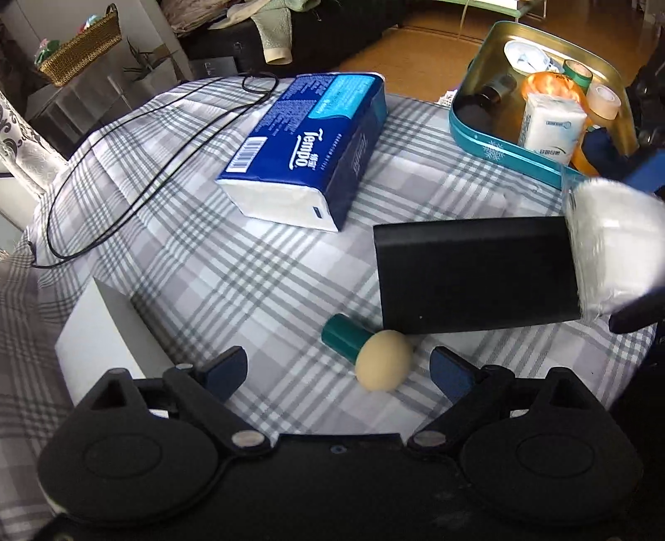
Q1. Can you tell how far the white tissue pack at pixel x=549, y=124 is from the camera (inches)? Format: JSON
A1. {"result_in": 7.1}

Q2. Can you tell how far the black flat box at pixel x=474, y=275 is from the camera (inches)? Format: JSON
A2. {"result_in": 6.4}

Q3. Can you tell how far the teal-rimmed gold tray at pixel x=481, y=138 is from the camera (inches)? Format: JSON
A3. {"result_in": 9.0}

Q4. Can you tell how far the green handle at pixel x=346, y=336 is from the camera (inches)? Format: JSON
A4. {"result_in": 7.3}

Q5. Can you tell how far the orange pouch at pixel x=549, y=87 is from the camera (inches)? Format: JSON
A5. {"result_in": 8.8}

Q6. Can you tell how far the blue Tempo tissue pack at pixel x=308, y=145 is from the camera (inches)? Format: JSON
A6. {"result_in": 8.5}

